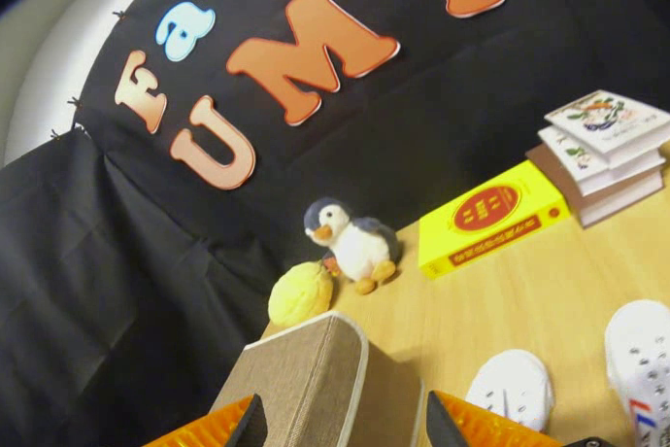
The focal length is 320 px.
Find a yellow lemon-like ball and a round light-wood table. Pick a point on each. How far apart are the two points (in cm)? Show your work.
Yellow lemon-like ball: at (300, 293), depth ≈ 67.6 cm
Round light-wood table: at (585, 295), depth ≈ 30.4 cm
Gap across the image ≈ 38.5 cm
Depth gap = 67.6 - 30.4 = 37.2 cm
Distance = √(gap across the image² + depth gap²) = √(38.5² + 37.2²) = 53.5 cm
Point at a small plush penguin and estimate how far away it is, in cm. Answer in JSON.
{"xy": [351, 242], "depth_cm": 63.2}
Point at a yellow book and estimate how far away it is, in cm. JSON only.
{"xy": [487, 218], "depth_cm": 50.1}
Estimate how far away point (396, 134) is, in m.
0.685
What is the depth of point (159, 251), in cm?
109.3
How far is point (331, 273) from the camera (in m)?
0.733
